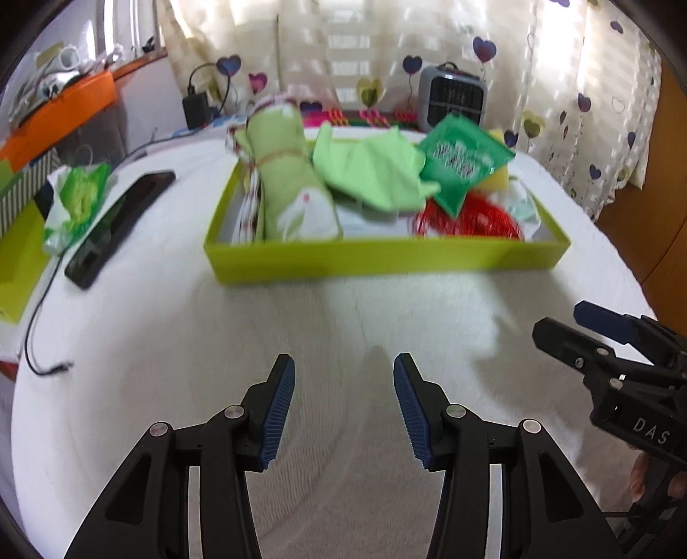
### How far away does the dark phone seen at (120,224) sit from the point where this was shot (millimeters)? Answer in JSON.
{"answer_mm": 186}

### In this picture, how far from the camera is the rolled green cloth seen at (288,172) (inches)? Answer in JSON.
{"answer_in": 5.5}

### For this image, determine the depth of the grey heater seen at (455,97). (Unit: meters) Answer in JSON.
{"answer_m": 0.315}

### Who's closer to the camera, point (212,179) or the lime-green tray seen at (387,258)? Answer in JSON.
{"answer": "lime-green tray seen at (387,258)"}

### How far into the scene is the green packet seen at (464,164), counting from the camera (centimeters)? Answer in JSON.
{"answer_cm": 16.7}

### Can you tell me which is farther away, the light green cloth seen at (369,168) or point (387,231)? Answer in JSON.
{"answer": "point (387,231)"}

